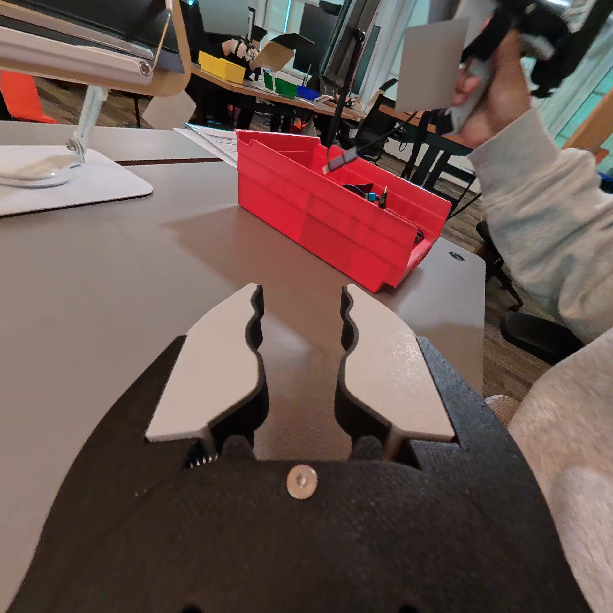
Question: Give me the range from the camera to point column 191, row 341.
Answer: ~9.0cm

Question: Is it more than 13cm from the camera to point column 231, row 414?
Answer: No

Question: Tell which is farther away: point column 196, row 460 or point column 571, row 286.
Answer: Point column 571, row 286

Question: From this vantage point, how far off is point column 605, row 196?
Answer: ~31.1cm

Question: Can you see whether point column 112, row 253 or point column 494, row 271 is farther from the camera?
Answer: Point column 494, row 271

